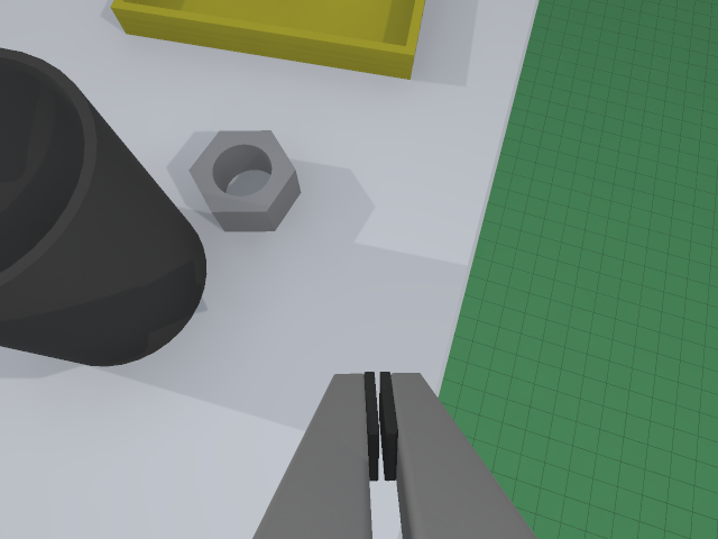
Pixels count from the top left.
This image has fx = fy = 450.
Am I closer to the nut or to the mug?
The mug

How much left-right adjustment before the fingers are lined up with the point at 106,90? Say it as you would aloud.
Left by one hundred twenty-six millimetres

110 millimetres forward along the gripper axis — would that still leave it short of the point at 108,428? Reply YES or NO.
NO

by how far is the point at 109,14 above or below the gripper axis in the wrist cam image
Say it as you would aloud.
Up by eighty-six millimetres

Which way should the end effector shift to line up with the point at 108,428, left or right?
Left

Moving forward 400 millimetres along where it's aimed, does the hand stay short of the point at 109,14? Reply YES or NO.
NO

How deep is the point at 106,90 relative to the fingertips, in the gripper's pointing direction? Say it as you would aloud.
One hundred seventy-four millimetres

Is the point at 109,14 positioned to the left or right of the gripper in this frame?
Left

